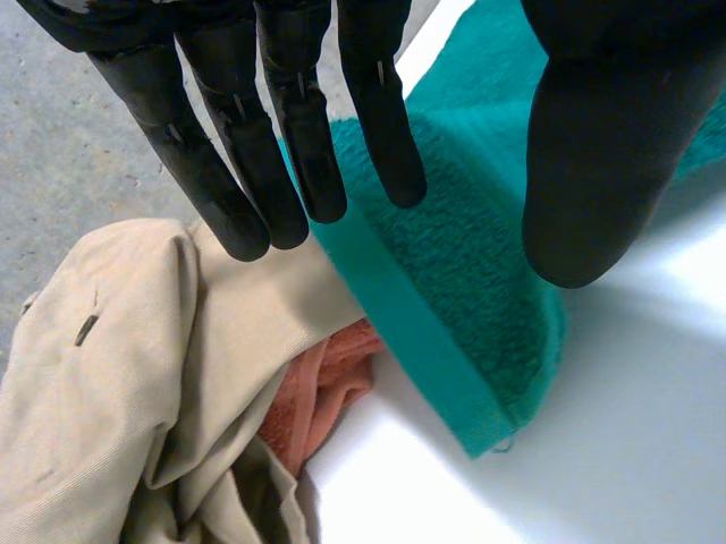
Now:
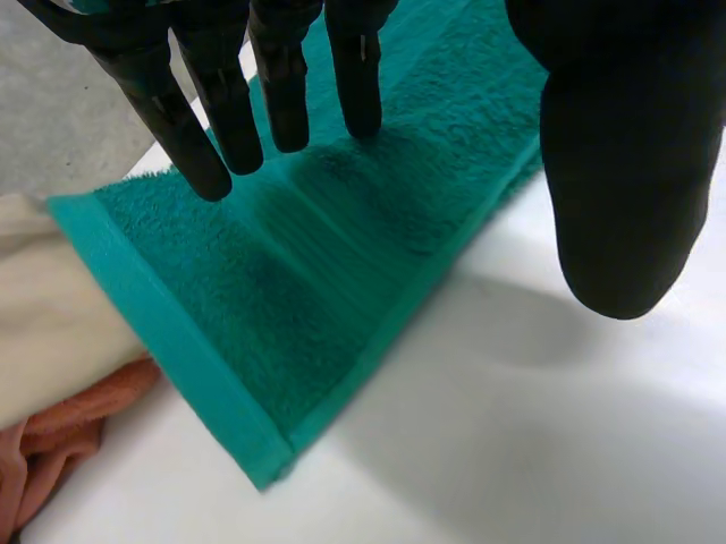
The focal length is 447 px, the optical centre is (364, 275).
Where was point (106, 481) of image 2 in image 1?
[388, 416]
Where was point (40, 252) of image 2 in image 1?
hidden
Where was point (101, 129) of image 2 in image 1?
hidden
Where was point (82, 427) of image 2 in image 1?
[356, 364]
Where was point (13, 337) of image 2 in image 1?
[309, 260]
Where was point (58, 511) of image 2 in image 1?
[342, 445]
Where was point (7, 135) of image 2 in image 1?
hidden
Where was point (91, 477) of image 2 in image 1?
[370, 413]
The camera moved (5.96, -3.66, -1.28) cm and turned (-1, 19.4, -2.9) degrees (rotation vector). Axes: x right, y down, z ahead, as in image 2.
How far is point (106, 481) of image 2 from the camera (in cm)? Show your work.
Same point in image 1: (388, 416)
Lens distortion: small
With the camera's turn undone = (388, 416) rotated by (1, -19.4, 2.9) degrees = (226, 410)
Shift in x = 226 - 106 = 120 px
Pixels from centre = 226 - 364 = -138 px
Depth = (focal length * move right - pixels from centre * move ahead) / shift = (447 * 5.96 - (-138) * (-1.28)) / 120 = (2664.12 - 176.64) / 120 = 2487.48 / 120 = 20.7 cm
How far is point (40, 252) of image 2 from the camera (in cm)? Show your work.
Same point in image 1: hidden, so can't triangulate
Depth: about 19.8 cm
